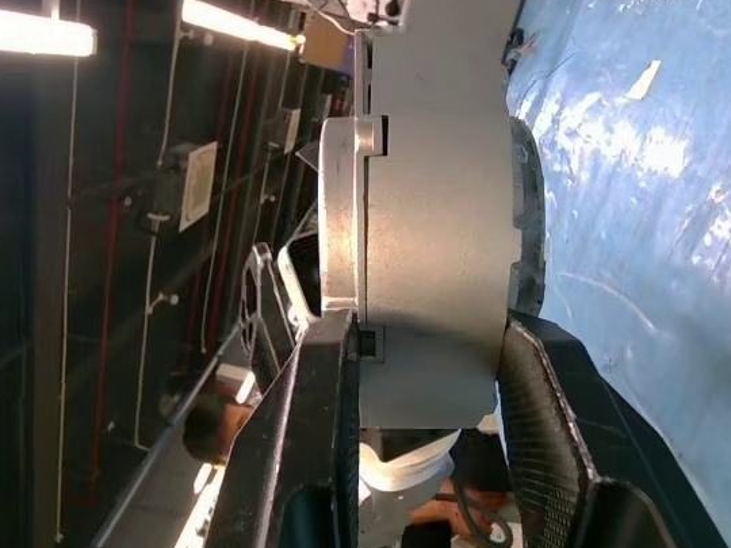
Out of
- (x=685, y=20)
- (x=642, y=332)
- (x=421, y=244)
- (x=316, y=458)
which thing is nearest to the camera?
(x=316, y=458)

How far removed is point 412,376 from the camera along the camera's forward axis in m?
0.095

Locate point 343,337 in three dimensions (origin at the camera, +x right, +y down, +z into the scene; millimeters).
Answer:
(-3, 10, 82)

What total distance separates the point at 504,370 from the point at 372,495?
190 millimetres

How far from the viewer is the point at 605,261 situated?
308mm

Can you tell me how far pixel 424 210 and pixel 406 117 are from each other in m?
0.017

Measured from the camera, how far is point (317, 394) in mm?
70

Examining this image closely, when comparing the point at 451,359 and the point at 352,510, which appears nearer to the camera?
the point at 352,510

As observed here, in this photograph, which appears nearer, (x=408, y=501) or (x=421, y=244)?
(x=421, y=244)

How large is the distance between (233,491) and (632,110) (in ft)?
1.132

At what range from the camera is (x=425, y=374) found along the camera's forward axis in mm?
94

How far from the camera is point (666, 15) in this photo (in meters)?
0.320

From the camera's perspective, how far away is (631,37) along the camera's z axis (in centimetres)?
36.0

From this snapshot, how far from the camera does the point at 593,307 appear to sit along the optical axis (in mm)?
307

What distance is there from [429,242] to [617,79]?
0.344 m

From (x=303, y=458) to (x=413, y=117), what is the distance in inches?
2.33

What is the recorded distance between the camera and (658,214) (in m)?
0.268

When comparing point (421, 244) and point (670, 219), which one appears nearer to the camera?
point (421, 244)

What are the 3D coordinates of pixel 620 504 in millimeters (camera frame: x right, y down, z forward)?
(28, 26, 59)

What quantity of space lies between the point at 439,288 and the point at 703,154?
22.1 centimetres

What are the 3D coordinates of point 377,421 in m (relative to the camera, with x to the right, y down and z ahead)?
(0.002, 0.028, 0.102)

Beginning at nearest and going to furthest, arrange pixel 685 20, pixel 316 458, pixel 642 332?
pixel 316 458 → pixel 642 332 → pixel 685 20

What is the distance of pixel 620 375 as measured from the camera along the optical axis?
0.261 m
